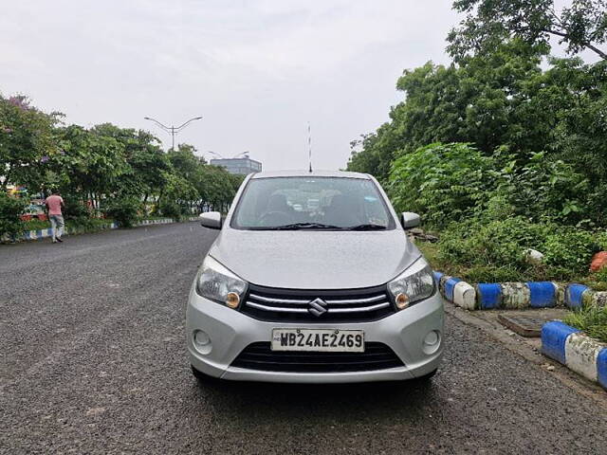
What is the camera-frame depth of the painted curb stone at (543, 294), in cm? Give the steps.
Opposite edges: (529, 294), (556, 294)
Real size across the line of sight ≈ 28.0 cm
Size in pixels = 556 - 529 = 27 px
Focal length ≈ 440 px
Distance = focal length * real size / size in pixels = 440 * 28.0 / 27 = 456.3 cm
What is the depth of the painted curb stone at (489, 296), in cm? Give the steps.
Opposite edges: (489, 283), (489, 309)
Real size across the line of sight ≈ 27.7 cm
Size in pixels = 309 - 283 = 26 px
Distance = focal length * real size / size in pixels = 440 * 27.7 / 26 = 468.8 cm
